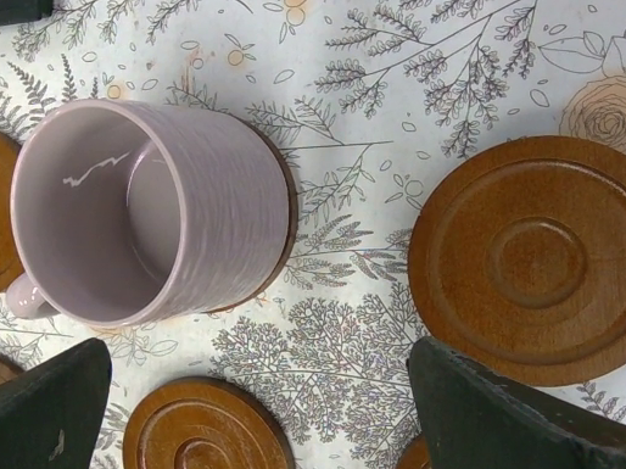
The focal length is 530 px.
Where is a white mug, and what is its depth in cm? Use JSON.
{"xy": [151, 195], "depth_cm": 29.5}
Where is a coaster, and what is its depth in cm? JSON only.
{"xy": [548, 252], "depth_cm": 23.0}
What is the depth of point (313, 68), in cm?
26.4
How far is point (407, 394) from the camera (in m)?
0.269
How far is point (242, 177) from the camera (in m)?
0.223
